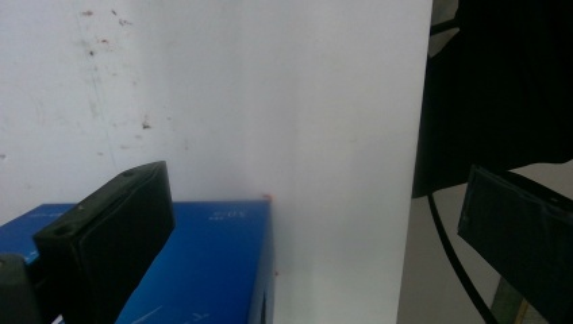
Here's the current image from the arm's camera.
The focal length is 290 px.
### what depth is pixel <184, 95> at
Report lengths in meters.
0.264 meters

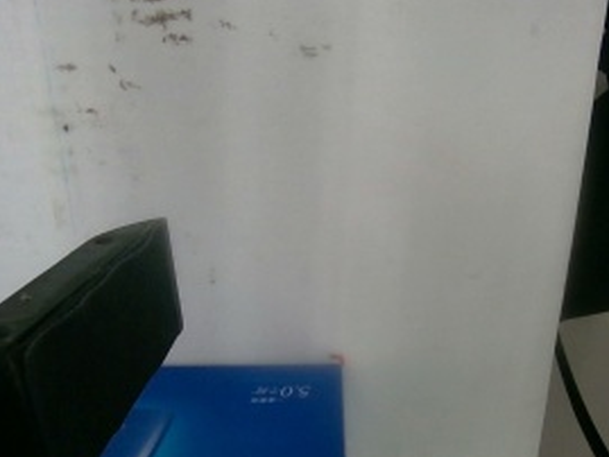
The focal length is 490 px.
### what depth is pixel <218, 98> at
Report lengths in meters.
0.269 meters

